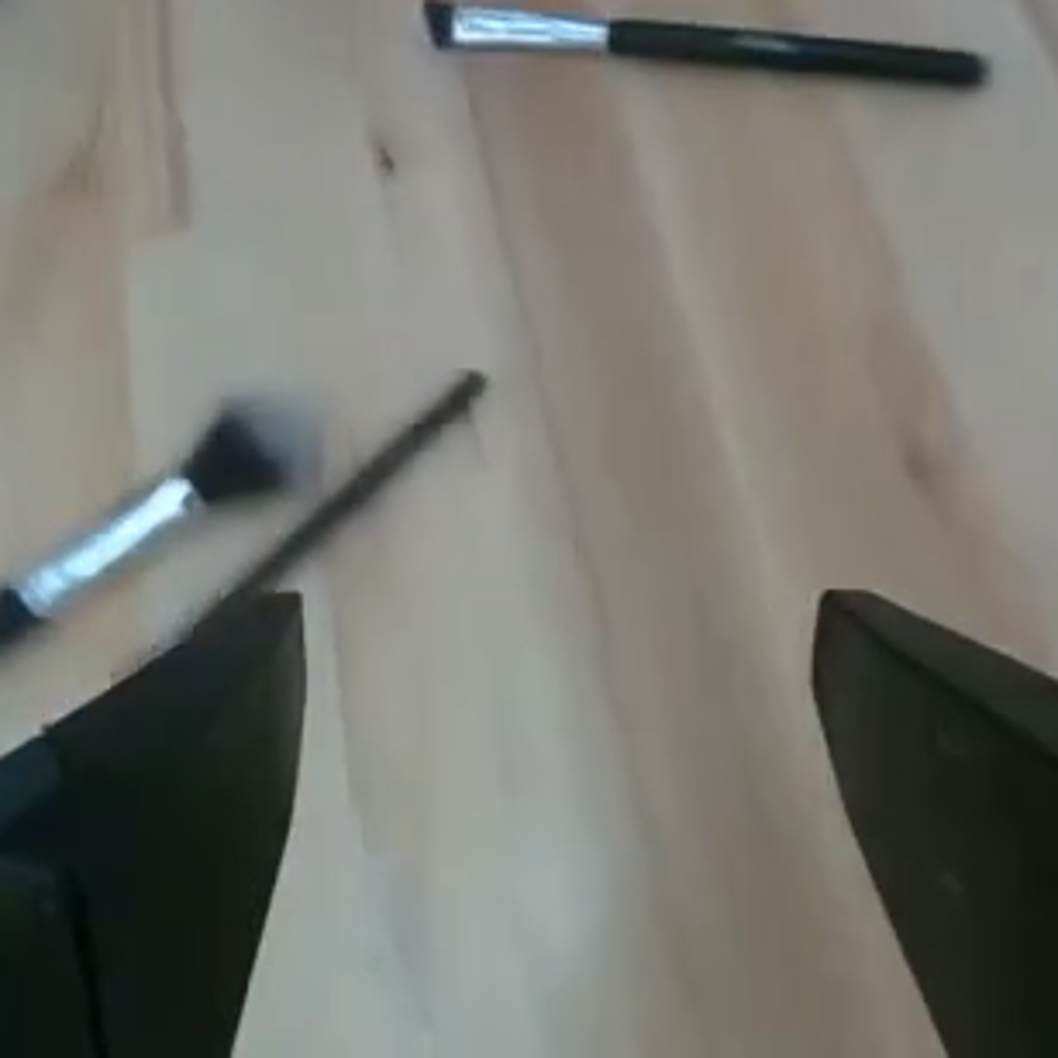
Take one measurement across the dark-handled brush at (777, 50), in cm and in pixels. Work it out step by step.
True span: about 13.2 cm
Opposite edges: (423, 22), (987, 67)
Span in the image = sqrt((987 - 423)^2 + (67 - 22)^2) = 566 px
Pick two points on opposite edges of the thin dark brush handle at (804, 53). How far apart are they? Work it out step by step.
True span: about 8.2 cm
Opposite edges: (608, 36), (982, 69)
Span in the image = sqrt((982 - 608)^2 + (69 - 36)^2) = 375 px
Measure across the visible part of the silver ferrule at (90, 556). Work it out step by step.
True span: about 4.6 cm
Opposite edges: (26, 603), (192, 484)
Span in the image = sqrt((192 - 26)^2 + (603 - 484)^2) = 204 px
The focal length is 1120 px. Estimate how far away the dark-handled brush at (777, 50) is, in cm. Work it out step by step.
Depth = focal length * true span / span in the image = 1120 * 13.2 / 566 = 26.1 cm
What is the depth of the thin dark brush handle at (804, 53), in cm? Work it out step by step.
Depth = focal length * true span / span in the image = 1120 * 8.2 / 375 = 24.5 cm
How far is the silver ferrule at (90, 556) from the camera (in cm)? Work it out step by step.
Depth = focal length * true span / span in the image = 1120 * 4.6 / 204 = 25.3 cm
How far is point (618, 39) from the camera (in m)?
0.260
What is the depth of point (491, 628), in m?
0.223
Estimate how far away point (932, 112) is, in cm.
23.6
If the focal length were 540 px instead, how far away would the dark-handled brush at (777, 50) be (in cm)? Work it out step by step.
Depth = focal length * true span / span in the image = 540 * 13.2 / 566 = 12.6 cm
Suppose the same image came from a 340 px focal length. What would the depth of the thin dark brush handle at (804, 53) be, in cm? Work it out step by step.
Depth = focal length * true span / span in the image = 340 * 8.2 / 375 = 7.4 cm
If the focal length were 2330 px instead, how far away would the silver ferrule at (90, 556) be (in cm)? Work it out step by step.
Depth = focal length * true span / span in the image = 2330 * 4.6 / 204 = 52.5 cm
